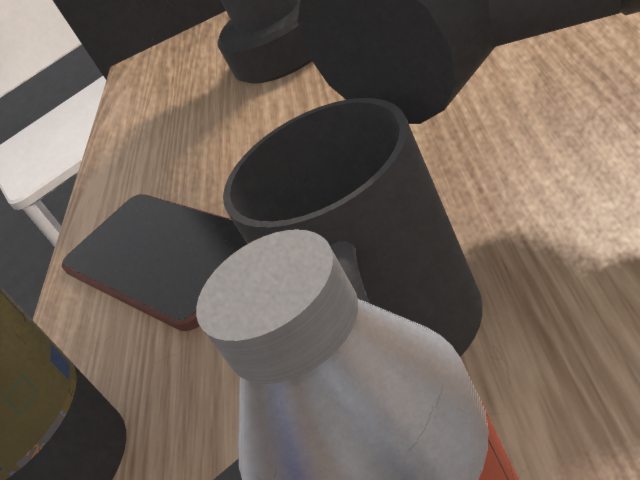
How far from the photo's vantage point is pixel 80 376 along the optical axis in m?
0.345

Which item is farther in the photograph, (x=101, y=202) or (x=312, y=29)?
(x=101, y=202)

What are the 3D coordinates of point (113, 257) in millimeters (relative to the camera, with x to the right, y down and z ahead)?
(-126, 11, 471)

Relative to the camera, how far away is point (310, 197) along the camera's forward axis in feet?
1.090

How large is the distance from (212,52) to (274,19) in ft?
0.429

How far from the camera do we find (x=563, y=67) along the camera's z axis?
43.4 centimetres

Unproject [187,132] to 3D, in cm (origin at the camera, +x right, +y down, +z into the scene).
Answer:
(-10.0, -8.1, 58.3)

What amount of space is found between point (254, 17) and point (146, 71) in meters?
0.192

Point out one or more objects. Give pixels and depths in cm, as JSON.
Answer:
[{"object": "phone", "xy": [155, 257], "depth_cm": 45.0}]

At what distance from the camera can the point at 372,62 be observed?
0.297 meters

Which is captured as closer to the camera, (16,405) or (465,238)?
(16,405)

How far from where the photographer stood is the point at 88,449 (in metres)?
0.330

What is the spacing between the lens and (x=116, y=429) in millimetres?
351

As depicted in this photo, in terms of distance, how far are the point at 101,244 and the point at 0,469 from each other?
20.6 cm

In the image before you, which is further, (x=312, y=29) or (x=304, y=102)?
(x=304, y=102)

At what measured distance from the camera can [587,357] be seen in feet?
0.932

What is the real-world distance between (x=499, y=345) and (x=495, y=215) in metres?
0.080

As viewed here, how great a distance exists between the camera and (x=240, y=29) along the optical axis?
587mm
